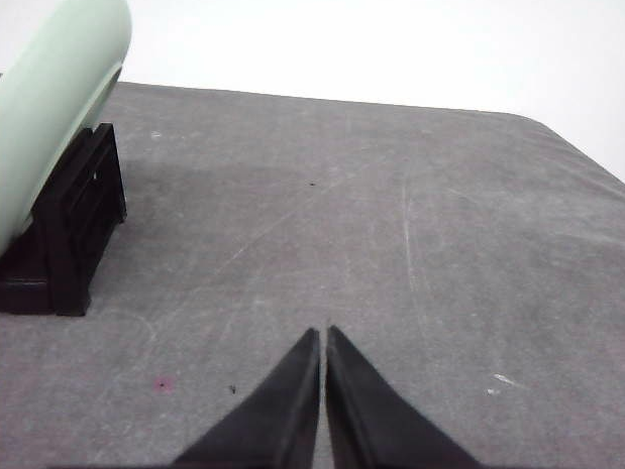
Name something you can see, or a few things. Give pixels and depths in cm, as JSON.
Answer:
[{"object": "bare table", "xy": [394, 246], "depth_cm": 37.6}]

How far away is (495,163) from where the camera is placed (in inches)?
21.37

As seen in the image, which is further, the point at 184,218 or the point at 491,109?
the point at 491,109

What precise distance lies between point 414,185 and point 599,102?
40.3cm

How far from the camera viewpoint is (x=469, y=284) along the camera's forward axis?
1.117 ft

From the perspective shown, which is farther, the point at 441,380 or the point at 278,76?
the point at 278,76

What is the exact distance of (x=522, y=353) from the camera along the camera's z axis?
0.29 m

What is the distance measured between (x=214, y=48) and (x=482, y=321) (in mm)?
526

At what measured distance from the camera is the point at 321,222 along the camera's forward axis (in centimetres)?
39.7

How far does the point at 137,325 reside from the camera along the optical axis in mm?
281

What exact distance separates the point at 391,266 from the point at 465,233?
3.73 inches

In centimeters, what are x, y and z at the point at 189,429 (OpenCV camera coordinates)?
(-6.0, 9.6, 22.7)

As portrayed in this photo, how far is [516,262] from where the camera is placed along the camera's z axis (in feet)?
1.22

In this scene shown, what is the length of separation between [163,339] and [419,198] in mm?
281

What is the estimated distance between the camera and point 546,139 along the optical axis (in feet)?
2.13

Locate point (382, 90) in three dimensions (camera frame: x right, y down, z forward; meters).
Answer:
(0.102, -0.212, 0.670)

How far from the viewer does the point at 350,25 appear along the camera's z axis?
62.6 centimetres

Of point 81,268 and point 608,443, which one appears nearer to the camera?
point 608,443
